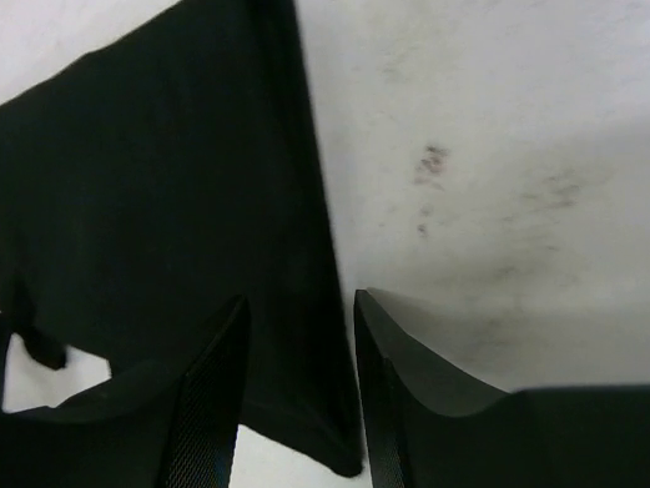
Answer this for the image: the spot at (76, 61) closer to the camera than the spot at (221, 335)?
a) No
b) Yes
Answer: a
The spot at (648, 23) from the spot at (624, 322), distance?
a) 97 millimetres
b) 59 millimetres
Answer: b
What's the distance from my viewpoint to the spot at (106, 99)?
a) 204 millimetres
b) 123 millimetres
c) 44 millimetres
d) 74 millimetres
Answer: a
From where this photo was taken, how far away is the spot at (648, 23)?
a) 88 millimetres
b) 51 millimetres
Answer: a
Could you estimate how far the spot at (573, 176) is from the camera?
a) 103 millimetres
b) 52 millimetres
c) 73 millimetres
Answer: a
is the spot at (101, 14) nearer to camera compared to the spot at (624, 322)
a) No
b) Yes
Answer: a
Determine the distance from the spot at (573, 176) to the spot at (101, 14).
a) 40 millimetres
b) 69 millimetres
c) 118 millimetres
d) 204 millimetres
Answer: d
